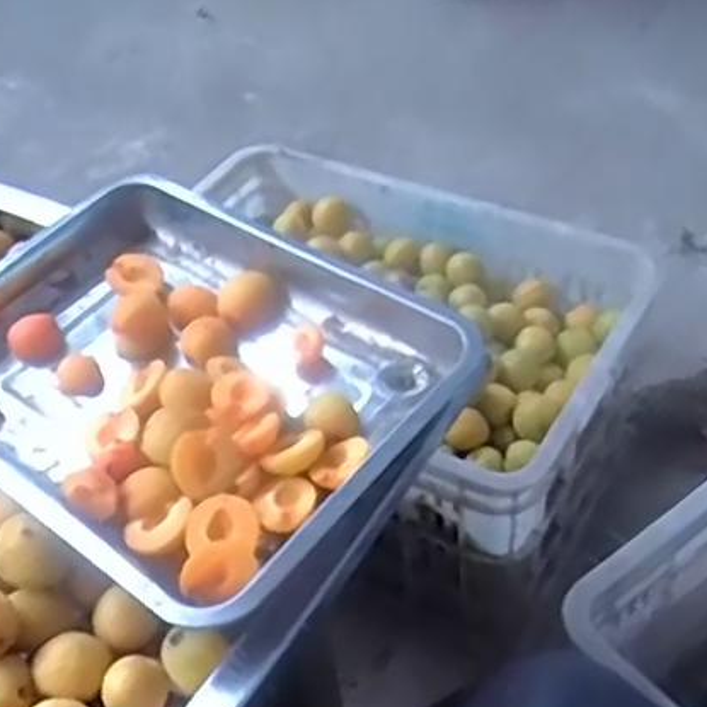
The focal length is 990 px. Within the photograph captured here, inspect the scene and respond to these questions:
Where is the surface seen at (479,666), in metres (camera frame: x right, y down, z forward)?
(0.127, 0.316, 0.993)

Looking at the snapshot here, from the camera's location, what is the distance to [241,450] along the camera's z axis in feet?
1.905

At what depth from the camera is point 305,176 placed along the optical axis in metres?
1.168

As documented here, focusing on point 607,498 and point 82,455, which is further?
point 607,498

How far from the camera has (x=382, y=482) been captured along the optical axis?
0.597 metres

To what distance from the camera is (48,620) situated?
560 mm

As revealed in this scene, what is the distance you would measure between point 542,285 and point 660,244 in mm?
498

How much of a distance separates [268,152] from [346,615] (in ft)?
1.788

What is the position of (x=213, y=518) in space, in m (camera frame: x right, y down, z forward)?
(-0.080, 0.094, 0.560)

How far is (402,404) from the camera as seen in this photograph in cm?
62.4

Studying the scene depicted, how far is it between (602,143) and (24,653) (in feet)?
4.163

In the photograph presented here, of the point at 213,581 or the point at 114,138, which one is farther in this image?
the point at 114,138

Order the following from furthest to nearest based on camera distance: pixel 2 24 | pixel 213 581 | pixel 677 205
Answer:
pixel 2 24
pixel 677 205
pixel 213 581

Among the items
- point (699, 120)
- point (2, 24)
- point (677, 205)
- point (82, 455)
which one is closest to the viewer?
point (82, 455)

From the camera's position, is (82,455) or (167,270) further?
(167,270)

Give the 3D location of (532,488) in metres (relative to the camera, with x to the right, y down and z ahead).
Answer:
(0.151, 0.114, 0.834)

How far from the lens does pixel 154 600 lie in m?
0.515

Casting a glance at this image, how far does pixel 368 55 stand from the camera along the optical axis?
1899 millimetres

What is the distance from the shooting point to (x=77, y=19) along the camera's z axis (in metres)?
2.188

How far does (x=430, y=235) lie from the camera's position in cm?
112.9

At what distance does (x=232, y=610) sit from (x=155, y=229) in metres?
0.350

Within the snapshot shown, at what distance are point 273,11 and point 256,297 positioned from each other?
145.9cm

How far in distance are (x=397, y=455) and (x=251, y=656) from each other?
0.463 ft
